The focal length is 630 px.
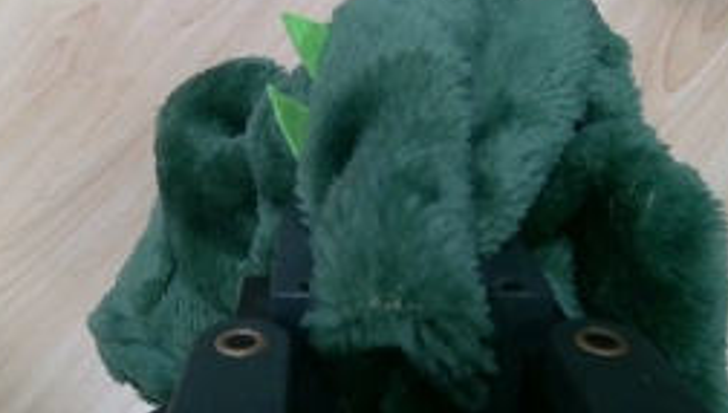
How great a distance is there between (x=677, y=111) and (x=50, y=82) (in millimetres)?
315

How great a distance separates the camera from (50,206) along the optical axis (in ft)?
0.986

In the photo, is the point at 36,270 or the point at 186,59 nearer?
the point at 36,270

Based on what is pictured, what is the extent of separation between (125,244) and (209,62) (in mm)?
102

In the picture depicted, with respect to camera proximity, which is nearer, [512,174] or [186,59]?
[512,174]

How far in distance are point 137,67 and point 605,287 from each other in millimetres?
285

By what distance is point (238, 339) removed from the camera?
0.073 m

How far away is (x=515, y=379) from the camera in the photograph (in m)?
0.075

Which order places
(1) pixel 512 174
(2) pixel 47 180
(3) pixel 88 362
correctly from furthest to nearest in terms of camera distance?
(2) pixel 47 180
(3) pixel 88 362
(1) pixel 512 174

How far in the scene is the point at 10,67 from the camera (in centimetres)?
32.1

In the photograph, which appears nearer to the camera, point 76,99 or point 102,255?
point 102,255

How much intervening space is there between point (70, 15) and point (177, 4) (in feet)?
0.195

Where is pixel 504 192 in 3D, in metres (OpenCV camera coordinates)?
(0.019, -0.002, 0.086)

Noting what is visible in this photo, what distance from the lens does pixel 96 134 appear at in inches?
12.23

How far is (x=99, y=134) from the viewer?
0.310 metres

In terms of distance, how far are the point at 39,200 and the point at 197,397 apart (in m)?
0.281

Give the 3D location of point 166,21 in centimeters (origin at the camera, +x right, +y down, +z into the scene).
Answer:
(-10.6, -9.8, 32.8)

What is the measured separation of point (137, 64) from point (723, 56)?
293 mm

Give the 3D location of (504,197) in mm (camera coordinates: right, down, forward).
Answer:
(19, -1, 86)

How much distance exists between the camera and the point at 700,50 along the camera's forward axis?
0.317m

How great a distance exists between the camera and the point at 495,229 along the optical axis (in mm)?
85

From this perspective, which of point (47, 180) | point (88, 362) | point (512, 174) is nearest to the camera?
point (512, 174)

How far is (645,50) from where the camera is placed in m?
0.318
